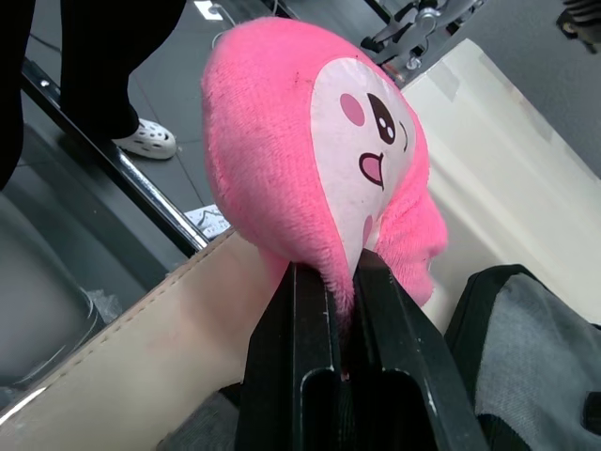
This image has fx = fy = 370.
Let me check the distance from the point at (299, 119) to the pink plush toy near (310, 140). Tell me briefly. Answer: The estimated distance from the pink plush toy near (310, 140) to the point at (299, 119) is 6mm.
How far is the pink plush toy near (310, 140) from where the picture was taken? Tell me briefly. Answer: The pink plush toy near (310, 140) lies at roughly 79mm from the camera.
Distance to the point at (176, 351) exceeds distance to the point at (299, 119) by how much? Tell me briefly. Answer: The point at (176, 351) is farther from the camera than the point at (299, 119) by 40mm.
